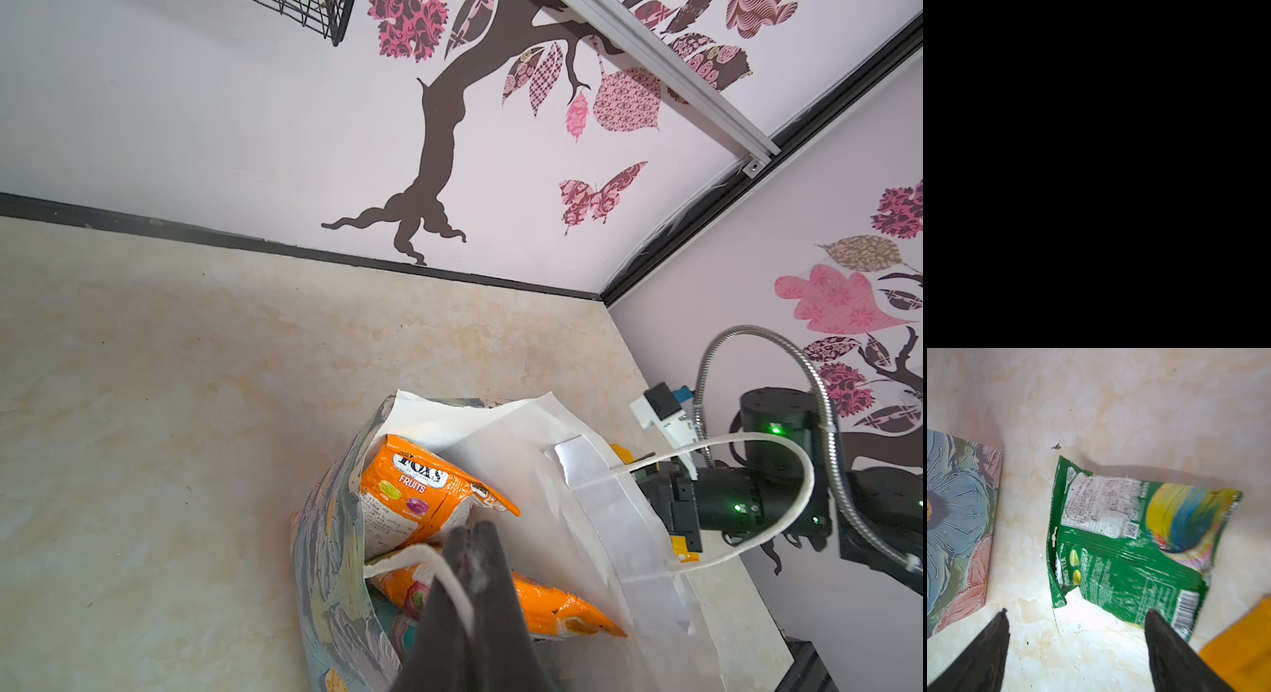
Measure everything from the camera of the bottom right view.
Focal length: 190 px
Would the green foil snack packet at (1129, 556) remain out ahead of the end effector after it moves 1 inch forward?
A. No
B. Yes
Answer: B
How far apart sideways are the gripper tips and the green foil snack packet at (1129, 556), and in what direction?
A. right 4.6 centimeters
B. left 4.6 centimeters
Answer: A
